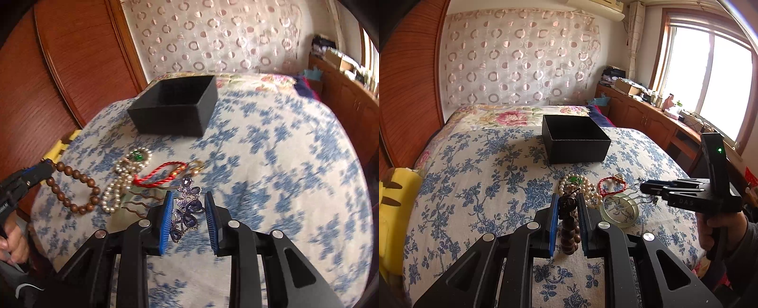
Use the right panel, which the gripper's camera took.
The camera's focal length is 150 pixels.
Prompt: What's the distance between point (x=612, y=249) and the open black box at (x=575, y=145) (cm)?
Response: 22.9

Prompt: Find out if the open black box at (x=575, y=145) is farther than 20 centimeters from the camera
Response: yes

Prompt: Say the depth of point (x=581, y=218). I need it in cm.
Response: 8.9

